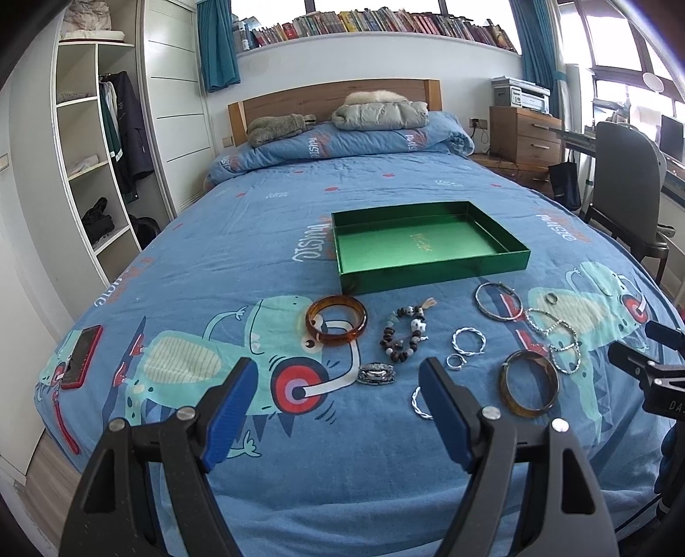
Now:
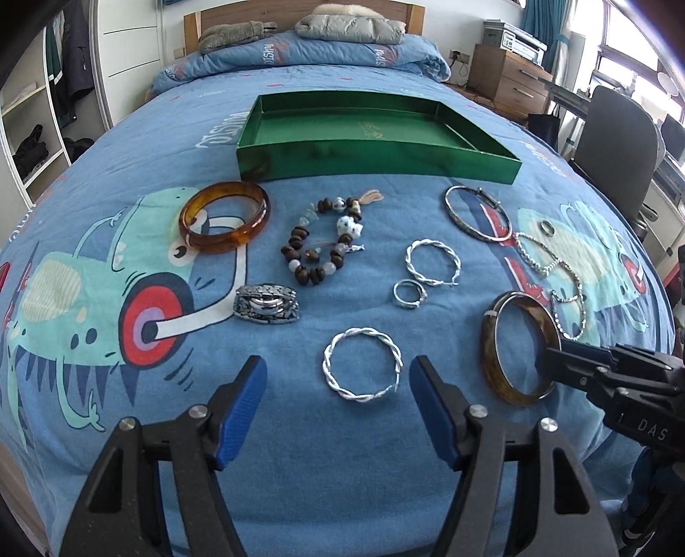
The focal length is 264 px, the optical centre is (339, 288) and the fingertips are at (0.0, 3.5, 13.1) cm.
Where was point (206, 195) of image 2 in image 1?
[318, 304]
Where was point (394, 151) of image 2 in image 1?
[441, 265]
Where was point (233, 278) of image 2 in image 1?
[351, 360]
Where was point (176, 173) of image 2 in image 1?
[284, 282]
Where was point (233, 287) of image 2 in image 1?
[352, 365]
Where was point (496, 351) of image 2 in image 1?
[507, 386]
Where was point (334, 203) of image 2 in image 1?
[407, 310]
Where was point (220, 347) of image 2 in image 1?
[351, 399]
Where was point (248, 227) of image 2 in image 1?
[356, 330]
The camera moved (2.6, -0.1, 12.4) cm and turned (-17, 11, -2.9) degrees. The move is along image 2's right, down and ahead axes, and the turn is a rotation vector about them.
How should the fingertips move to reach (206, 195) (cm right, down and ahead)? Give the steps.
In image 1: (318, 304)
Lens distortion: too large to triangulate
Estimated depth ≈ 19.5 cm
Right of the camera ≈ -11.4 cm
Down from the camera ≈ -8.0 cm
Offset = (right, down, depth) − fingertips = (-11.4, -8.0, 19.5) − (0.0, 3.5, 13.1) = (-11.4, -11.5, 6.4) cm
Is that point where the fingertips would close? no
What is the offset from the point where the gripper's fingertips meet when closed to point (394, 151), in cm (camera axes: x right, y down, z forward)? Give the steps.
In image 1: (441, 265)
Lens distortion: too large to triangulate
Estimated depth ≈ 20.7 cm
Right of the camera ≈ 4.9 cm
Down from the camera ≈ -12.2 cm
Offset = (right, down, depth) − fingertips = (4.9, -12.2, 20.7) − (0.0, 3.5, 13.1) = (4.9, -15.7, 7.6) cm
Is that point where the fingertips would close? no
